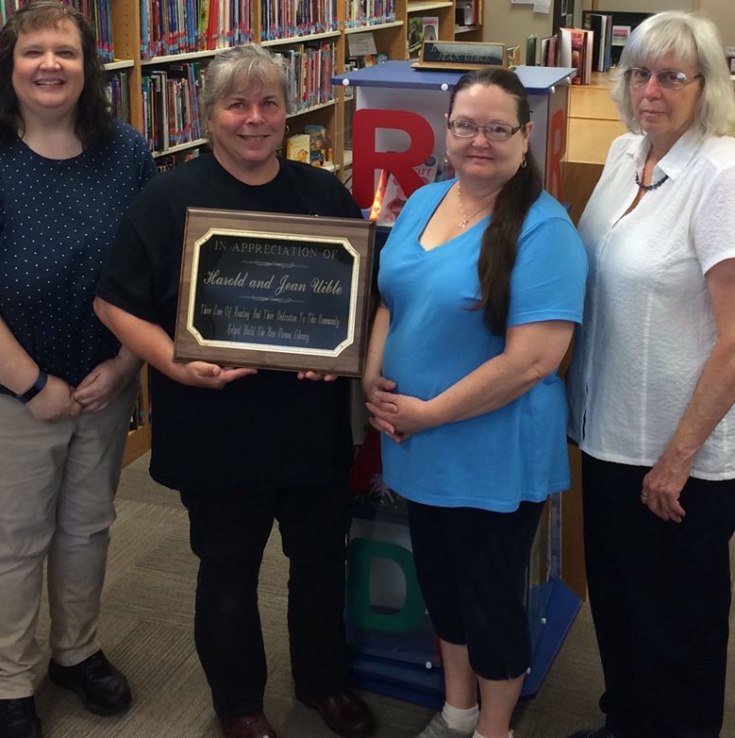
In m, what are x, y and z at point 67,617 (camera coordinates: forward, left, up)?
(2.59, 0.71, -0.59)

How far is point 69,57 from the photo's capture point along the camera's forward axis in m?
2.20

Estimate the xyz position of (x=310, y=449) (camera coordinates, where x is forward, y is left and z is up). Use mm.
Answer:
(2207, 114, -162)

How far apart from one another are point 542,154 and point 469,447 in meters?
0.77

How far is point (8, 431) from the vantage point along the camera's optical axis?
2.31 m

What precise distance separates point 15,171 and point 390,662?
4.71ft

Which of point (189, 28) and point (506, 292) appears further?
point (189, 28)

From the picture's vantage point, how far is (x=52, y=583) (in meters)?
2.57

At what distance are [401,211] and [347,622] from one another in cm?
109

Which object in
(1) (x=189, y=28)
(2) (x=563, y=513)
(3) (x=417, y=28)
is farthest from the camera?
(3) (x=417, y=28)

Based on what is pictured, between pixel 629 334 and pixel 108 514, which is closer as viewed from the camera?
pixel 629 334

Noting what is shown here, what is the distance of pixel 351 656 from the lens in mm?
2719

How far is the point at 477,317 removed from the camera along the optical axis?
1983 millimetres

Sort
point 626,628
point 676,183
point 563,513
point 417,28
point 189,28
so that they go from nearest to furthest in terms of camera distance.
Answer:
1. point 676,183
2. point 626,628
3. point 563,513
4. point 189,28
5. point 417,28

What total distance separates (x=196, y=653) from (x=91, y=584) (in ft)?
1.30

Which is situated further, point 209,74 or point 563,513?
point 563,513

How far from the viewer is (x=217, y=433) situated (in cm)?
217

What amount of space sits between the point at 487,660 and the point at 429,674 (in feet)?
1.64

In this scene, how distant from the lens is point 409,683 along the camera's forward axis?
2654 mm

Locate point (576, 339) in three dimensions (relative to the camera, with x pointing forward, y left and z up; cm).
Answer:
(216, -41, 6)

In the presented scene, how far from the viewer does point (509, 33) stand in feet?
26.5

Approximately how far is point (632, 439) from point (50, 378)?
3.84 ft

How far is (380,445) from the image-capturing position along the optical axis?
2.50 meters
